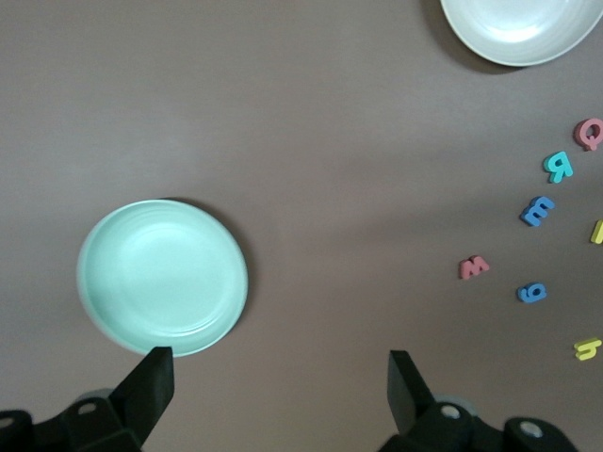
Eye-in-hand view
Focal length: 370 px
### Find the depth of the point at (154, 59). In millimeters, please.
418

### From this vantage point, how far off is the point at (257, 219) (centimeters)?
45.9

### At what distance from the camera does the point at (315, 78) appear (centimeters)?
43.0

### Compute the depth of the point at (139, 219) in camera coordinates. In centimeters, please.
44.3

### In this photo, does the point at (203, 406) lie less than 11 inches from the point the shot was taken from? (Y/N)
N.

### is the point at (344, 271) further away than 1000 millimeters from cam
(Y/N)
N.

